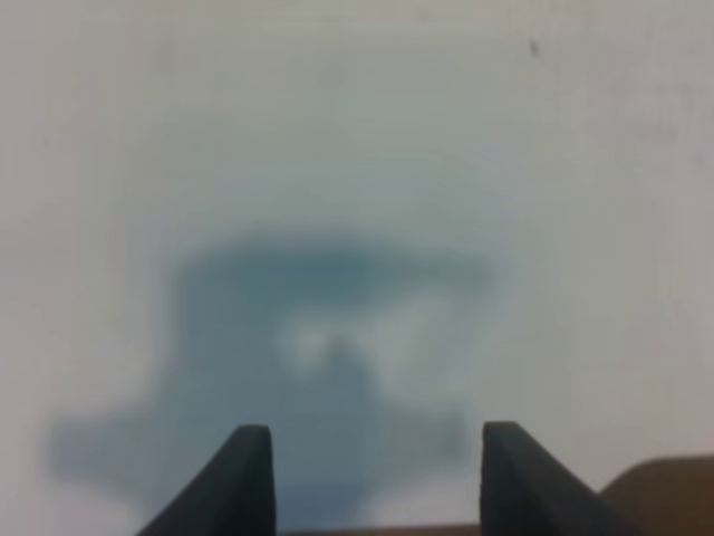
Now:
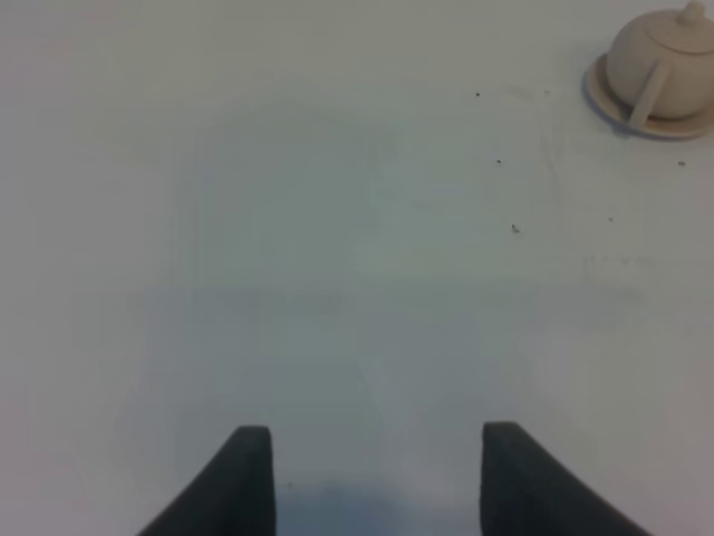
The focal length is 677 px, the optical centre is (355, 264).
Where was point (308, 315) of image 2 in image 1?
[292, 173]
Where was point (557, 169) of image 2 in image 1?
out of view
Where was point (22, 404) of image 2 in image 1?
out of view
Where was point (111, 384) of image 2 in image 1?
[69, 257]
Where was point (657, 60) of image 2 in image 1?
out of view
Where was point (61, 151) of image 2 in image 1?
out of view
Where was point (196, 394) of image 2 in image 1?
[168, 268]
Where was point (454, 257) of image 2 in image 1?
[464, 98]
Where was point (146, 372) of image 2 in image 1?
[109, 243]
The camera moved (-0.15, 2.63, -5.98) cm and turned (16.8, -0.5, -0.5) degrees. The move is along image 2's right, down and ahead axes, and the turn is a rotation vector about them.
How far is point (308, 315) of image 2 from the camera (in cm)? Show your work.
Same point in image 1: (292, 173)
Lens distortion: small
With the camera's turn undone = (292, 173) rotated by (-16.8, 0.5, 0.5) degrees = (298, 372)
Disparity in y = 372 - 315 = 57 px
Pixels from centre = 372 - 264 = 108 px
Depth = (focal length × move down - pixels from centre × move ahead) / disparity = (677 × 2.63 - 108 × (-5.98)) / 57 = (1780.51 - (-645.84)) / 57 = 2426.35 / 57 = 42.6 cm
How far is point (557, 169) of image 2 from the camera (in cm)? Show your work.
Same point in image 1: out of view, so can't triangulate
Depth by eye ≈ 50.3 cm
